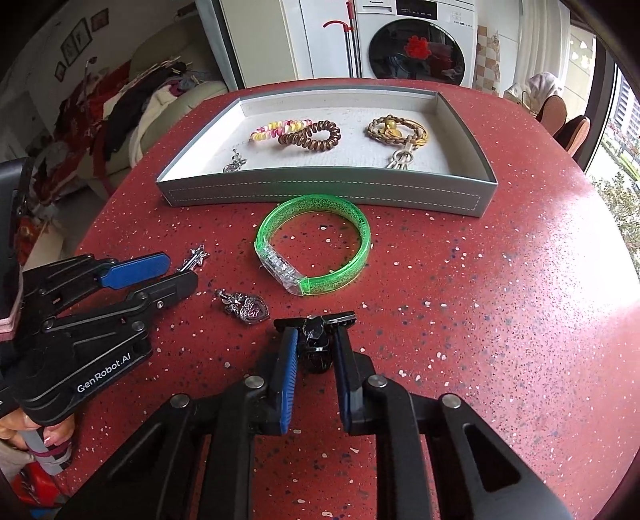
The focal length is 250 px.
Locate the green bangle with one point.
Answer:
(360,248)

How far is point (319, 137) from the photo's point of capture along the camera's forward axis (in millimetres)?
234

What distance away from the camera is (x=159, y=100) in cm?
75.0

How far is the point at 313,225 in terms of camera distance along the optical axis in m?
0.175

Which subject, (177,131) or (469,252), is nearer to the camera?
(469,252)

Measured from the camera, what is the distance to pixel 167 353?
13.8 cm

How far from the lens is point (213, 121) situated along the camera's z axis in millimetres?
252

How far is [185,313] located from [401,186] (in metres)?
0.171

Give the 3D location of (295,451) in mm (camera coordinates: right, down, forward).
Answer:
(-9, 90, 101)

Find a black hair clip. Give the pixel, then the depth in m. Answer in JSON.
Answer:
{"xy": [315, 348], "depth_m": 0.114}

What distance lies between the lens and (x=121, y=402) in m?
0.121

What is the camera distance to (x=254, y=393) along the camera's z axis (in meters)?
0.072

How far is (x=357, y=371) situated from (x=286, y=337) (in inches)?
1.49

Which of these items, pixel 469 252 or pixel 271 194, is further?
pixel 271 194

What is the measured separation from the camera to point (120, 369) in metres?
0.078

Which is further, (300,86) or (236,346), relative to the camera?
(300,86)

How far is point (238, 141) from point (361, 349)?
0.898 feet

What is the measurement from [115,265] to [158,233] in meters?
0.080

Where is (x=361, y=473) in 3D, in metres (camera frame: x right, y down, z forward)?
(0.024, 0.099, 0.090)
